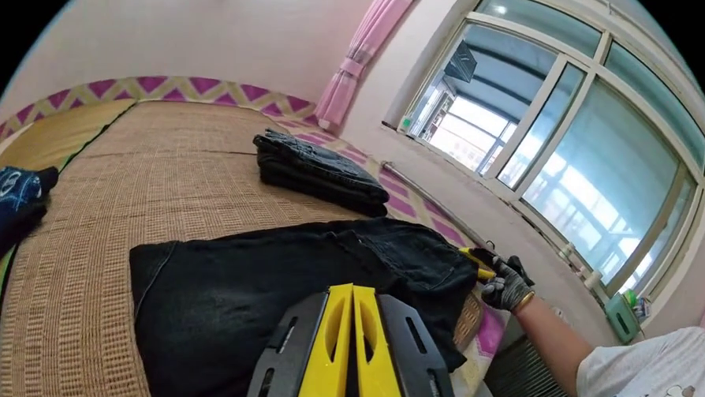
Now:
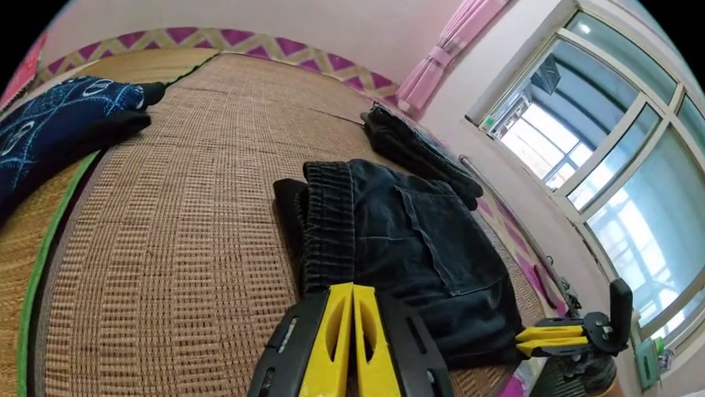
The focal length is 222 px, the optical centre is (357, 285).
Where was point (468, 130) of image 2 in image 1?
[387, 135]
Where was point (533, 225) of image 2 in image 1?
[467, 214]
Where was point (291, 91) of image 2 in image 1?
[190, 136]
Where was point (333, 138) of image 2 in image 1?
[215, 178]
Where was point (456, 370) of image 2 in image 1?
out of view
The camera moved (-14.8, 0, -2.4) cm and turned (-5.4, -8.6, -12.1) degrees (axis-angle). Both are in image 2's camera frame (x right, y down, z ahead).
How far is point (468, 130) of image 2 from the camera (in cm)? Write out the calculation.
In image 1: (387, 135)
Lens distortion: too large to triangulate
Depth by eye: about 122.4 cm
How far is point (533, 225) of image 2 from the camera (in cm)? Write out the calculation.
In image 1: (467, 214)
Lens distortion: too large to triangulate
Depth by eye: about 101.4 cm
